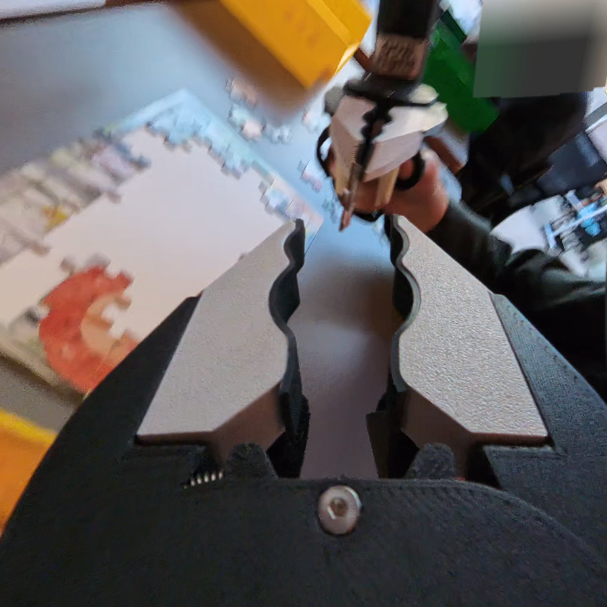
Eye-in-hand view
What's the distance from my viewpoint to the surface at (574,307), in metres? About 0.407 m from the camera.
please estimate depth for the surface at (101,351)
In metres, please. That's 0.269 m.
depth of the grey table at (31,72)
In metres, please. About 0.307 m from the camera.
